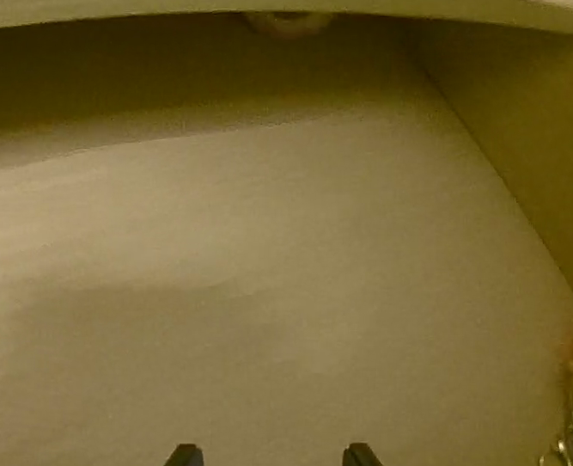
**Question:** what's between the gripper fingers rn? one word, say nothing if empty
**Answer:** Nothing

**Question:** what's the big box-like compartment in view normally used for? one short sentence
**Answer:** It's normally used for storing things.

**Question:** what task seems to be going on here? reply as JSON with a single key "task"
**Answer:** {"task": "reaching into or over an open drawer-like compartment"}

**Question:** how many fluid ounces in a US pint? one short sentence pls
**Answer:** There are 16 US fluid ounces in a US pint.

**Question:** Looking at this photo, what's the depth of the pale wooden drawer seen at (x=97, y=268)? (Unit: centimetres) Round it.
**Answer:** 24 cm

